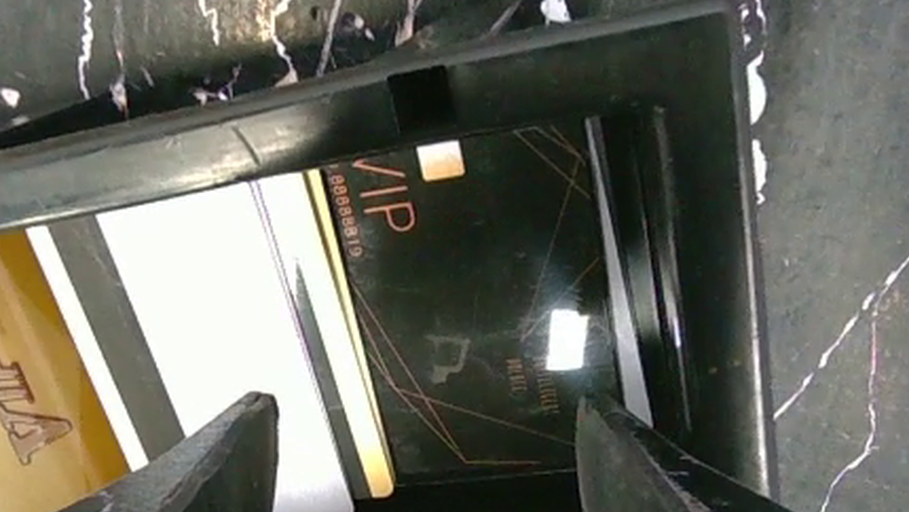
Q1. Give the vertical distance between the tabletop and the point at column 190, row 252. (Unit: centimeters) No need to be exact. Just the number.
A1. 2

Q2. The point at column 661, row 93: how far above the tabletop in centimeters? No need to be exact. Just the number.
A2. 7

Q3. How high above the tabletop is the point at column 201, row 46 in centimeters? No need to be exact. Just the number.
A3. 0

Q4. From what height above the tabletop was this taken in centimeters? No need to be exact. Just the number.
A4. 17

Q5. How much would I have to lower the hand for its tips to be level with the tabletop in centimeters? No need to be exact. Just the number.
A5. 5

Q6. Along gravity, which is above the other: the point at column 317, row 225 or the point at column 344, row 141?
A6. point at column 344, row 141

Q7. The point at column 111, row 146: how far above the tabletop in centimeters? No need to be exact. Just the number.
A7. 7

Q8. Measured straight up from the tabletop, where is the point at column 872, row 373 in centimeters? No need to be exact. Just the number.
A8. 0

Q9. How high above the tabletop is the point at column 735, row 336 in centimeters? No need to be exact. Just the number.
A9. 7

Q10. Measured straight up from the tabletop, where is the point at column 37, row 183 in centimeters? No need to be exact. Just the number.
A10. 7

